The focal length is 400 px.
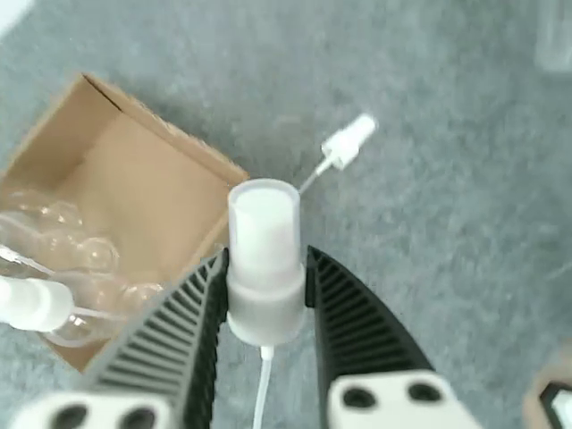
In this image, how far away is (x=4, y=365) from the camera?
29.7cm

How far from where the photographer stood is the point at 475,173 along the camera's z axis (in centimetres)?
26.3

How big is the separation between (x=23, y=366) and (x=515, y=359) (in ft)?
1.09

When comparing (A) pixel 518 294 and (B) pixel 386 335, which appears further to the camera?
(A) pixel 518 294

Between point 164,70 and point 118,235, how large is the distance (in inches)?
5.09

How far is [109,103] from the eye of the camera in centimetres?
31.1

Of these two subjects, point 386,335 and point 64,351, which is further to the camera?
point 64,351

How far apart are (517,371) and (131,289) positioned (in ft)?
0.84

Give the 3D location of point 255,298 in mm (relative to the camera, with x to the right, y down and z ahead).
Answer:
(-8, 23, 113)

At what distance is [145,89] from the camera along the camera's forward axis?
30.9 centimetres

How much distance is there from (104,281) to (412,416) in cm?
26.6

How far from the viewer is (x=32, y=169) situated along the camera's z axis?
0.944ft

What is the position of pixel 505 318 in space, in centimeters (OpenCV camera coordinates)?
(13.5, 6.2, 24.7)

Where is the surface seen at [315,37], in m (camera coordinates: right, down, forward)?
(0.023, -0.131, 0.293)

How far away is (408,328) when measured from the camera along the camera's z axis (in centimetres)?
25.5

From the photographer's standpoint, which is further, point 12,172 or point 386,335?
point 12,172

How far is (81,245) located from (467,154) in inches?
10.98

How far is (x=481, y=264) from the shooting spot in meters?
0.25

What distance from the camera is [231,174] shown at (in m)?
0.26

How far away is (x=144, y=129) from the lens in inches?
12.07

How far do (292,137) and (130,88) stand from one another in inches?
5.23
